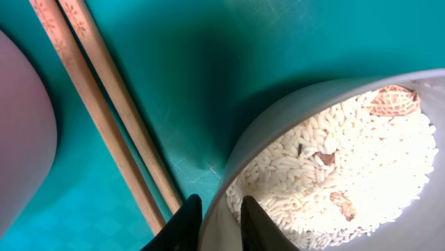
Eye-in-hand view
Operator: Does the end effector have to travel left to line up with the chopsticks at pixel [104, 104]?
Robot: yes
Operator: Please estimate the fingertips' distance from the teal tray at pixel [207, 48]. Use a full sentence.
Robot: Measured at the fingertips, my distance to the teal tray at pixel [207, 48] is 6.7 centimeters.
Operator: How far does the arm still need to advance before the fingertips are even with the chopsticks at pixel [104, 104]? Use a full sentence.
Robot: The forward distance from the fingertips along the gripper's axis to the chopsticks at pixel [104, 104] is 2.1 centimeters.
